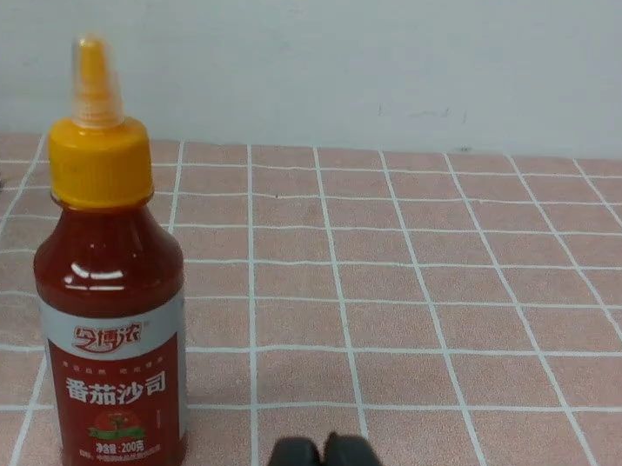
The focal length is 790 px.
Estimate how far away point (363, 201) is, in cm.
55.2
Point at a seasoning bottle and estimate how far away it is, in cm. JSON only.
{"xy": [108, 262], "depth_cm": 28.9}
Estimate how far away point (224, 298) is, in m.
0.456
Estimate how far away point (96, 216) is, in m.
0.287
